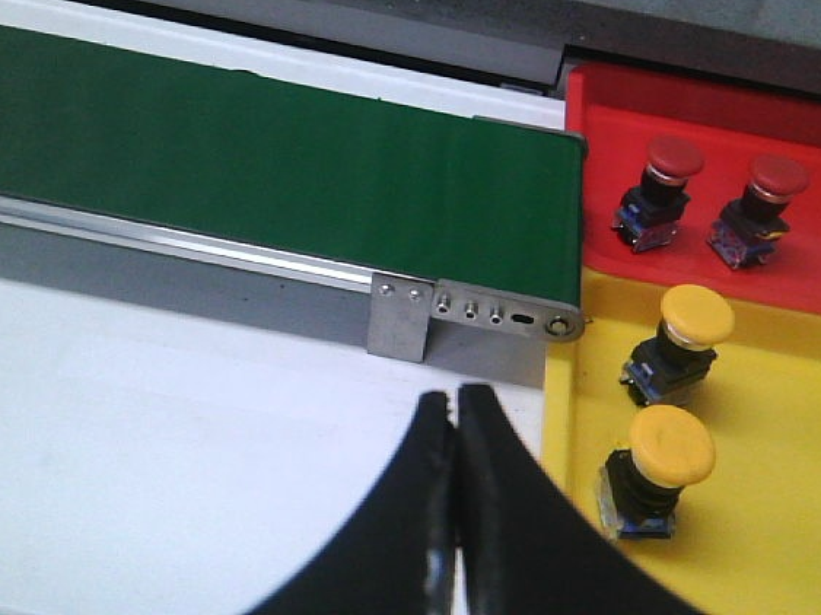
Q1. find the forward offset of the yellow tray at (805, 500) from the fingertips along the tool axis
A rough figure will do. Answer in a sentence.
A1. That'd be 0.22 meters.

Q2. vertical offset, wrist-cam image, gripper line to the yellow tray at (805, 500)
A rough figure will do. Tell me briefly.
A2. Roughly 0.19 meters down.

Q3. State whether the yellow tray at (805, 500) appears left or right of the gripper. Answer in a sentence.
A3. It's right for the yellow tray at (805, 500).

